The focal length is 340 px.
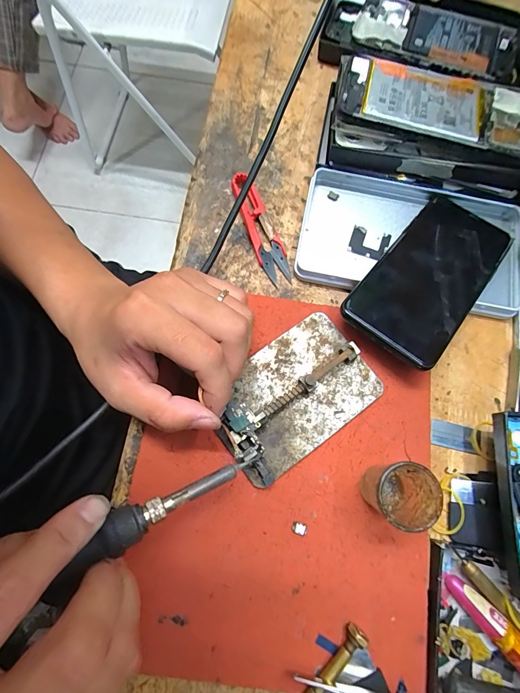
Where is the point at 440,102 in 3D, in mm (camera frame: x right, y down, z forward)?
(142, -191, 266)

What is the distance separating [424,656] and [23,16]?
1380mm

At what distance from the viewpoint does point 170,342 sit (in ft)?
0.597

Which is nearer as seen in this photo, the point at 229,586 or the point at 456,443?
the point at 229,586

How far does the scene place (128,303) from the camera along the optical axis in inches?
7.25

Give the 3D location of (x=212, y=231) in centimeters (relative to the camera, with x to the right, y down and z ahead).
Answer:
(-4.0, -9.6, 29.0)

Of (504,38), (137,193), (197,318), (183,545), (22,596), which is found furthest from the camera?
(137,193)

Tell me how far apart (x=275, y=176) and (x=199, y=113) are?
1.051 m

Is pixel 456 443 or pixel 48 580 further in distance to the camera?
pixel 456 443

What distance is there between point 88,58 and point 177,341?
4.626 feet

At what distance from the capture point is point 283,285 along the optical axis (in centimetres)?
27.8

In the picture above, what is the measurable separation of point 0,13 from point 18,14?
0.125 feet

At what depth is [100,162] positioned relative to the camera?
1113 millimetres

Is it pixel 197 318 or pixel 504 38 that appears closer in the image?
pixel 197 318

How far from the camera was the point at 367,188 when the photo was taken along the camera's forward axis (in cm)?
29.8

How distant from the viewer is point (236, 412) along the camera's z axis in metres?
0.226

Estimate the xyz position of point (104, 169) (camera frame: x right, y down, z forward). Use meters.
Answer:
(-0.496, -0.563, 1.115)

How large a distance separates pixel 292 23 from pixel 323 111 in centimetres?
11.2

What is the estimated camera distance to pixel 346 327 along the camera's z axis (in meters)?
0.260

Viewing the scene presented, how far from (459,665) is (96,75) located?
5.154ft

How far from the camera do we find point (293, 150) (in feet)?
1.032

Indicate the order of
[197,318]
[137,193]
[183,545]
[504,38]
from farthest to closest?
[137,193]
[504,38]
[183,545]
[197,318]

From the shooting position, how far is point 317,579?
0.211 meters
